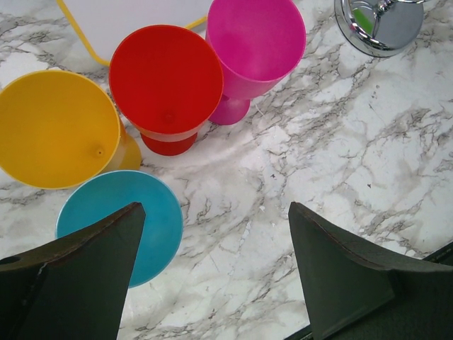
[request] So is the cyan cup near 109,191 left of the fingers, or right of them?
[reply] Left
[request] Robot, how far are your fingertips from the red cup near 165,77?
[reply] 163 millimeters
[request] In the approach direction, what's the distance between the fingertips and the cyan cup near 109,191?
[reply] 48 millimeters
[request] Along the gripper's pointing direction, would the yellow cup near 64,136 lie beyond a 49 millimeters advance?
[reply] Yes
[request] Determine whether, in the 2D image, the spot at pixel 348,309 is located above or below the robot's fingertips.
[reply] Below
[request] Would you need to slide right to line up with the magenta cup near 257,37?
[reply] Yes
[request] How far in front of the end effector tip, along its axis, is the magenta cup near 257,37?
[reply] 201 millimeters
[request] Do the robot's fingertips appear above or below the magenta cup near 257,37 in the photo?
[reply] Below
